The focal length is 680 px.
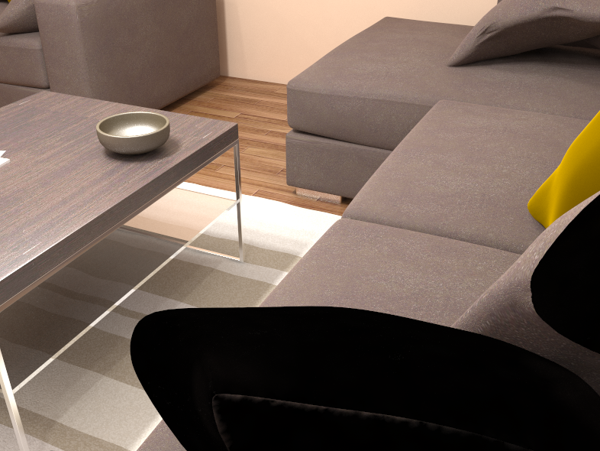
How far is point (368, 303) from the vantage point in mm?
1373

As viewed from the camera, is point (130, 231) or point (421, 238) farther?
point (130, 231)

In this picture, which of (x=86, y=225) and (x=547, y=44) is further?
(x=547, y=44)

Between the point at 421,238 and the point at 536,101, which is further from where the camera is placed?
the point at 536,101

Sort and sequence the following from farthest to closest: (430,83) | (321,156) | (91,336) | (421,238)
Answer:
1. (321,156)
2. (430,83)
3. (91,336)
4. (421,238)

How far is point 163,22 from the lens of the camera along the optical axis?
3748 mm

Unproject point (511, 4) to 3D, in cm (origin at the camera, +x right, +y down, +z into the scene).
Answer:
(80, -83, 258)

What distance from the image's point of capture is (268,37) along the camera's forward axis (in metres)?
4.39

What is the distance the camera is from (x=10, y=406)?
5.17ft

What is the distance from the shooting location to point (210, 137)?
2.19 m

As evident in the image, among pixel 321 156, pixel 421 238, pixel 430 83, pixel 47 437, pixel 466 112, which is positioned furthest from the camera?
pixel 321 156

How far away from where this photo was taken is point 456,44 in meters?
3.06

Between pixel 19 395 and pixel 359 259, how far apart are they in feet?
3.63

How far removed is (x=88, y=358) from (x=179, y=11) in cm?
241

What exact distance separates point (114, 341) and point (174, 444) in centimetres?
115

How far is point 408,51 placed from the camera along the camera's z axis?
2.96 m

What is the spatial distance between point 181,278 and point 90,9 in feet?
5.03

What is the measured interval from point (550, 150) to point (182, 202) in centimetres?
124

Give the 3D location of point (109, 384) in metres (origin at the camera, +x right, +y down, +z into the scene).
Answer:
(-0.56, 0.47, 1.98)

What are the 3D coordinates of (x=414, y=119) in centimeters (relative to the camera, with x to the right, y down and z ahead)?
(44, -41, 262)

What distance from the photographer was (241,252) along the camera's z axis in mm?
2536

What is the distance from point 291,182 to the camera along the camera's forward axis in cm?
301

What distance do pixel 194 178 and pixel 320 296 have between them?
6.34ft
